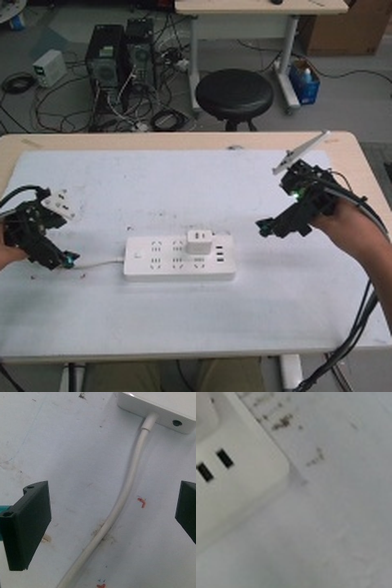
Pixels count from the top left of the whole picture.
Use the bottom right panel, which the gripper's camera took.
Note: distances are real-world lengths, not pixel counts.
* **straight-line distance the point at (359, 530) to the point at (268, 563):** 2.4 inches
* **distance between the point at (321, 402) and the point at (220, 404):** 2.8 inches
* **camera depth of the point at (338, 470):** 10.8 inches
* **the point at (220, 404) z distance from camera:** 9.9 inches
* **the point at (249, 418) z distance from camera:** 9.8 inches
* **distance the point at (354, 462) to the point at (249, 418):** 2.9 inches
